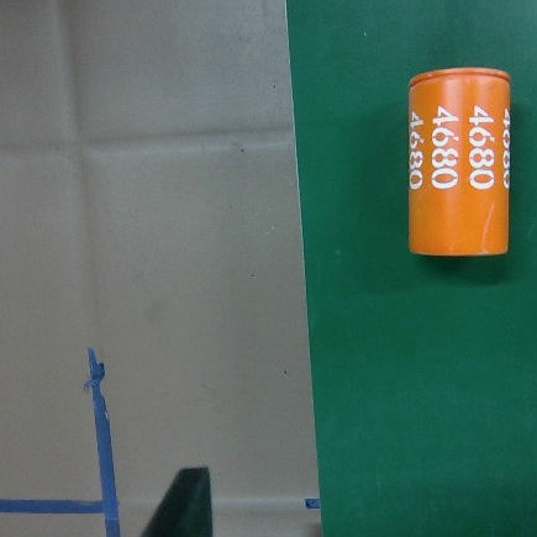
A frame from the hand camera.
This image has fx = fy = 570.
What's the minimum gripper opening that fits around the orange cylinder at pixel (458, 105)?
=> 0.046 m
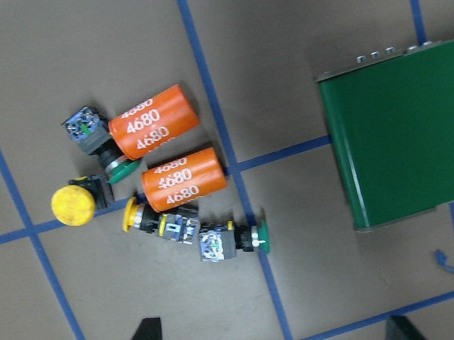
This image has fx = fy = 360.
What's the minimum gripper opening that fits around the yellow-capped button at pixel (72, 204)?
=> 0.039 m
